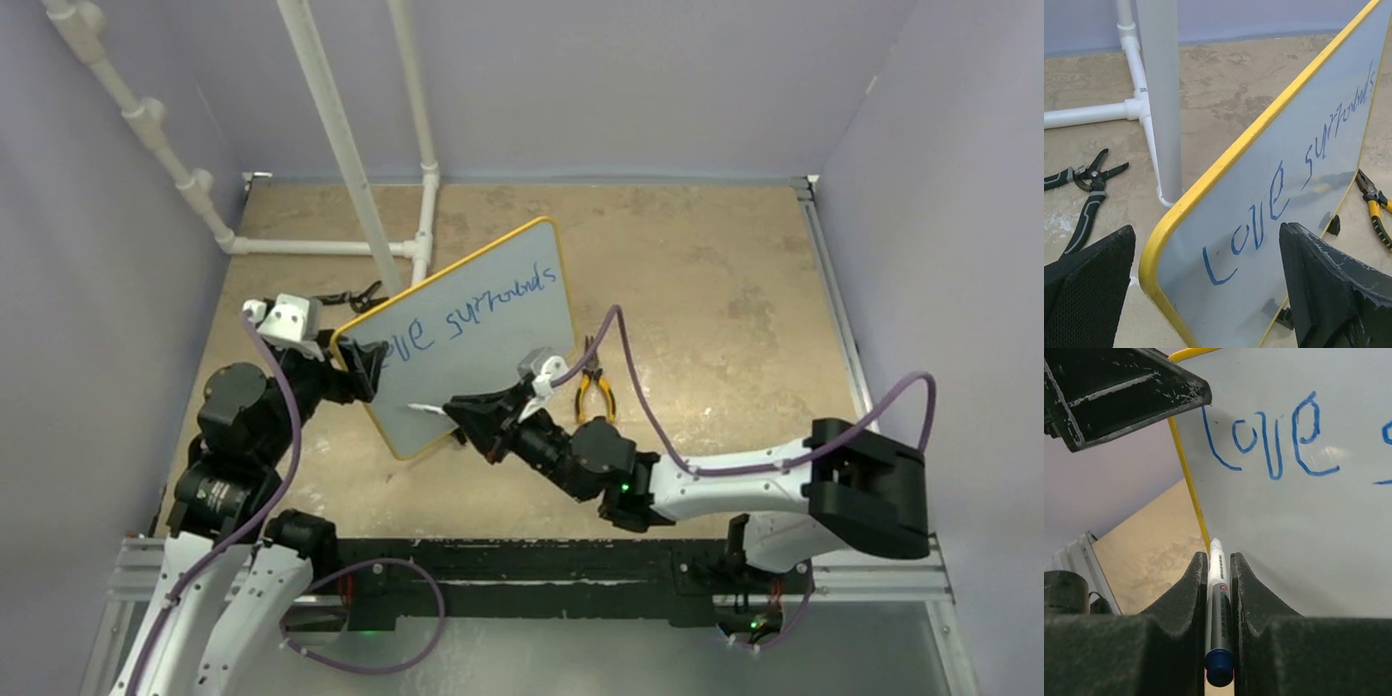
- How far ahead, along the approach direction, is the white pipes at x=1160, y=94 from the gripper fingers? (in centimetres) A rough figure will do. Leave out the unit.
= 13
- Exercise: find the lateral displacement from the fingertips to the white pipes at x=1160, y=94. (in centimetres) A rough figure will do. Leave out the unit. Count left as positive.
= +5
